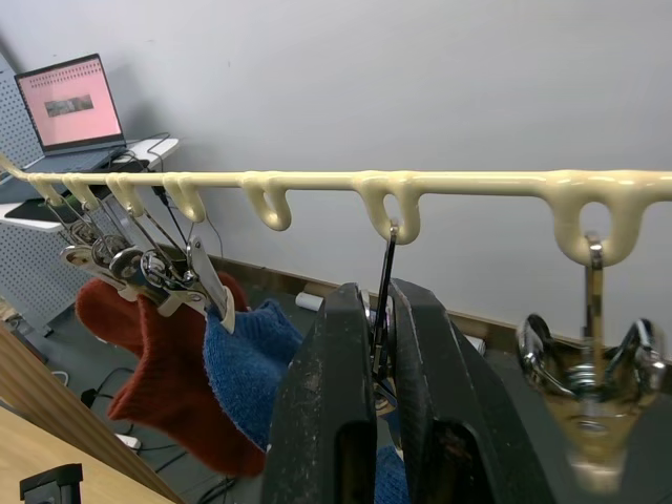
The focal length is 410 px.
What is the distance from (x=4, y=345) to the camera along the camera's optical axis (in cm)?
44.1

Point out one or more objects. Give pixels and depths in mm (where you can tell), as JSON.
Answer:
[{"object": "clip", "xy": [381, 303], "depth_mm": 98}, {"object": "blue sock", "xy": [246, 363]}]

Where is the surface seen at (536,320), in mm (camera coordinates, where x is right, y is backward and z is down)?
(62, -126, 22)

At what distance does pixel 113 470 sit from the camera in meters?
0.338

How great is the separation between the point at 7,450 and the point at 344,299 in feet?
1.552

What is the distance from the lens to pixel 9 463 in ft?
1.232

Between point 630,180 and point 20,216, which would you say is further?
point 20,216

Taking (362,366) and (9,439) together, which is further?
(9,439)

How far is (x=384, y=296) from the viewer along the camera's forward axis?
0.333 feet

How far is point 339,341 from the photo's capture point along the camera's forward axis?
0.072 metres

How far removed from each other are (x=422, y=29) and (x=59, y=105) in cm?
99.0

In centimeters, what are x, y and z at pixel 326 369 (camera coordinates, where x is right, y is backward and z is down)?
(-0.2, -6.7, 1.9)

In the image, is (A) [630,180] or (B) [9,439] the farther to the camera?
(B) [9,439]

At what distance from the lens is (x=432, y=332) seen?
0.246 ft

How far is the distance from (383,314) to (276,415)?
0.124ft

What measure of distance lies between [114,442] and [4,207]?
2.611 ft

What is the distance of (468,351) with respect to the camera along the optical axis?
0.072 meters

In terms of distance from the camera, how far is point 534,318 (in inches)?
5.02
